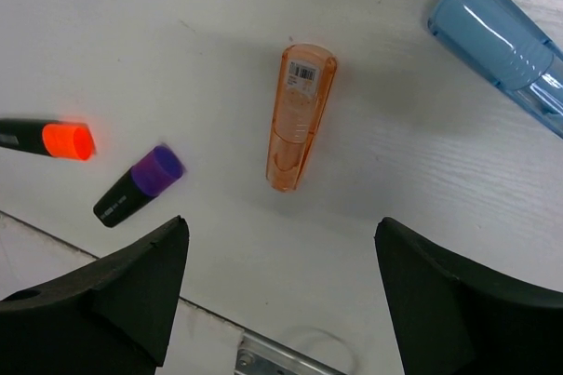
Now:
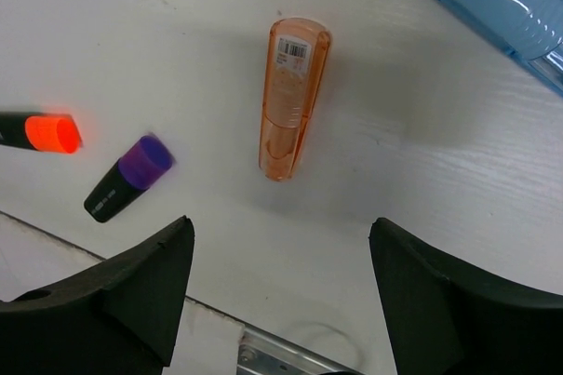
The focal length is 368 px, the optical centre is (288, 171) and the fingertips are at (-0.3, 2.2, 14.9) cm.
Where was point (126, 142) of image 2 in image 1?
[139, 151]
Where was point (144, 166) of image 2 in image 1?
[156, 174]
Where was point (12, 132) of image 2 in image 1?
[29, 139]
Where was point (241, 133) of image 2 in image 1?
[250, 146]
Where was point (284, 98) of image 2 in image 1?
[292, 115]
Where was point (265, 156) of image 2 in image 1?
[272, 168]
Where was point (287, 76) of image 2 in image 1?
[296, 96]
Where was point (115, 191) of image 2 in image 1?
[126, 197]
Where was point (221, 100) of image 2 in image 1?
[233, 114]
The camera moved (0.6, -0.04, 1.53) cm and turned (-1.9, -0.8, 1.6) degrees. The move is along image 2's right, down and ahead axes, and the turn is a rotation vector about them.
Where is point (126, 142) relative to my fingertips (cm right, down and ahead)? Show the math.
Same point in image 1: (139, 151)
Lens distortion: small
Without the rotation = (139, 151) rotated by (1.9, 0.8, -1.6) degrees = (144, 143)
Shift in x = 144 - 126 = 18 px
Pixels from centre = 144 - 288 = -144 px
Depth = (focal length * move right - pixels from centre * move ahead) / shift = (368 * 0.6 - (-144) * 1.53) / 18 = (220.8 - (-220.32)) / 18 = 441.12 / 18 = 24.5 cm
Right of the camera = (x - centre x) * depth / focal length = (126 - 288) * 24.5 / 368 = -10.8 cm
Down from the camera = (y - centre y) * depth / focal length = (142 - 171) * 24.5 / 368 = -1.9 cm
From the fingertips = (right, down, depth) - fingertips = (-10.8, -1.9, 24.5) - (-0.3, 2.2, 14.9) = (-10.5, -4.1, 9.6) cm
Would the fingertips close on that exact spot? no
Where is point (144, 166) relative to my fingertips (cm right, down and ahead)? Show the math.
Same point in image 1: (156, 174)
Lens distortion: small
Without the rotation = (156, 174) rotated by (1.9, 0.8, -1.6) degrees = (162, 165)
Shift in x = 162 - 144 = 18 px
Pixels from centre = 162 - 288 = -126 px
Depth = (focal length * move right - pixels from centre * move ahead) / shift = (368 * 0.6 - (-126) * 1.53) / 18 = (220.8 - (-192.78)) / 18 = 413.58 / 18 = 23.0 cm
Right of the camera = (x - centre x) * depth / focal length = (144 - 288) * 23.0 / 368 = -9.0 cm
Down from the camera = (y - centre y) * depth / focal length = (166 - 171) * 23.0 / 368 = -0.3 cm
From the fingertips = (right, down, depth) - fingertips = (-9.0, -0.3, 23.0) - (-0.3, 2.2, 14.9) = (-8.7, -2.5, 8.1) cm
Would the fingertips close on that exact spot? no
